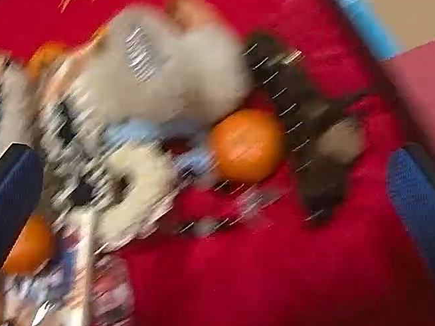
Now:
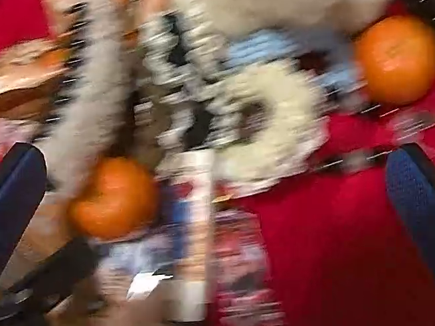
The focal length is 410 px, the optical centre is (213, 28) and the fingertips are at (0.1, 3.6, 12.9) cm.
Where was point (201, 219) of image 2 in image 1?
[83, 263]
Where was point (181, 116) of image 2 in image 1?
[70, 183]
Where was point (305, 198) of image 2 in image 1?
[165, 253]
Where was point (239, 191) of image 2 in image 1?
[109, 245]
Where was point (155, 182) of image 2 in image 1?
[51, 232]
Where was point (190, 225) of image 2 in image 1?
[75, 268]
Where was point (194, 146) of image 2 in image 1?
[79, 206]
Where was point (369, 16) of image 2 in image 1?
[223, 110]
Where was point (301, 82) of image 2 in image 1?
[159, 164]
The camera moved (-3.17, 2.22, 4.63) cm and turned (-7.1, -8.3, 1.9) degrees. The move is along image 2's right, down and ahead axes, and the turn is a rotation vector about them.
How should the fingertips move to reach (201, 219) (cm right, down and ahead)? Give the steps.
Match in image 1: (83, 263)
Lens distortion: too large to triangulate
Depth by eye: about 15.7 cm
Right of the camera: about -0.5 cm
Down from the camera: about 7.9 cm
From the fingertips = (right, down, depth) - fingertips = (-0.5, 7.9, 15.7) - (0.1, 3.6, 12.9) = (-0.6, 4.3, 2.8) cm
Would the fingertips close on that exact spot? no
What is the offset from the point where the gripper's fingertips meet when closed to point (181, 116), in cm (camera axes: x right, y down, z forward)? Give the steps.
Match in image 1: (70, 183)
Lens distortion: too large to triangulate
Depth by eye: about 17.6 cm
Right of the camera = (x - centre x) * depth / focal length = (181 - 213) * 17.6 / 410 = -1.4 cm
Down from the camera = (y - centre y) * depth / focal length = (116 - 28) * 17.6 / 410 = 3.8 cm
From the fingertips = (right, down, depth) - fingertips = (-1.4, 3.8, 17.6) - (0.1, 3.6, 12.9) = (-1.5, 0.2, 4.7) cm
Would the fingertips close on that exact spot? no
